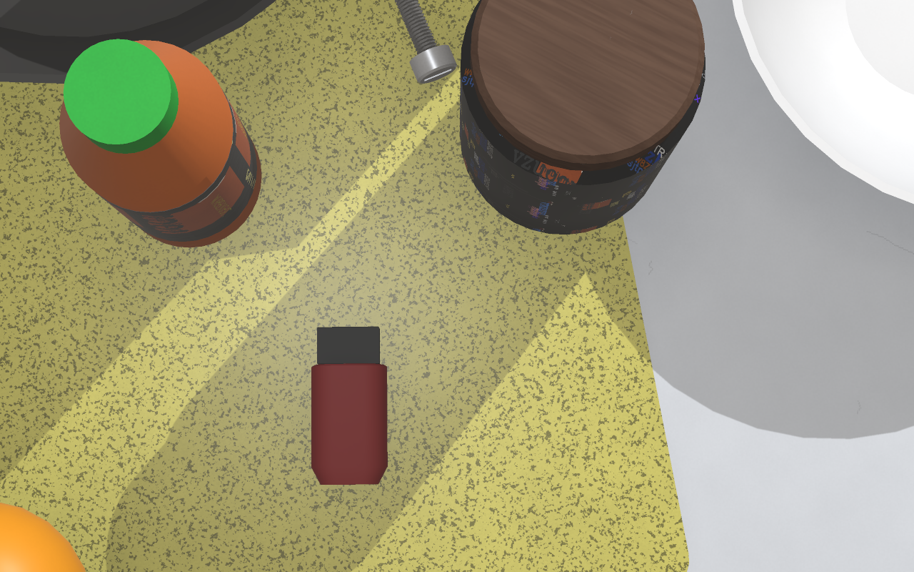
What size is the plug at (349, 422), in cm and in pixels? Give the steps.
Physical span ≈ 5.4 cm
Edge pixels: (349, 327), (349, 484)
Span in pixels = 484 - 327 = 157 px
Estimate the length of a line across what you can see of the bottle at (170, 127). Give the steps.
Physical span ≈ 4.9 cm
Edge pixels: (104, 199), (215, 81)
Span in pixels = sqrt((215 - 104)^2 + (199 - 81)^2) = 162 px
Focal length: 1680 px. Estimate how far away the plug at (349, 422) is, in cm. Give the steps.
Depth = focal length * physical span / span in pixels = 1680 * 5.4 / 157 = 57.8 cm
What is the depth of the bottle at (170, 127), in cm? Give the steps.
Depth = focal length * physical span / span in pixels = 1680 * 4.9 / 162 = 50.8 cm
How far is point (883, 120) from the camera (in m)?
0.59
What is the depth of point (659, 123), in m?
0.47
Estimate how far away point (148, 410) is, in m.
0.59
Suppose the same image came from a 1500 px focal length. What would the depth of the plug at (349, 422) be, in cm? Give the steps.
Depth = focal length * physical span / span in pixels = 1500 * 5.4 / 157 = 51.6 cm
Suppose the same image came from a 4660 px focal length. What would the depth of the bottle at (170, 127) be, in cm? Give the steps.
Depth = focal length * physical span / span in pixels = 4660 * 4.9 / 162 = 141.0 cm
